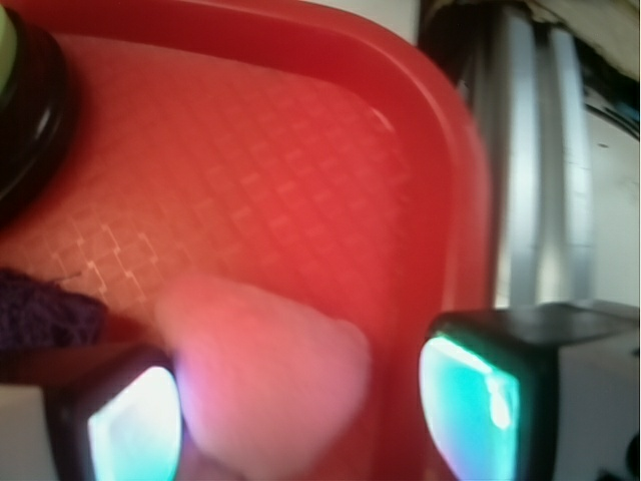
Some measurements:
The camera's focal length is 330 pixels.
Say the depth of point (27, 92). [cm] 8.5 centimeters
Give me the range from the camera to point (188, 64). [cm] 11.4 centimeters
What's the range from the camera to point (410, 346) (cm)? 9.2 centimeters
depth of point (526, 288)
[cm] 9.1 centimeters
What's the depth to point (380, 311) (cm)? 9.9 centimeters
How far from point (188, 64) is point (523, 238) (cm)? 12.4 centimeters
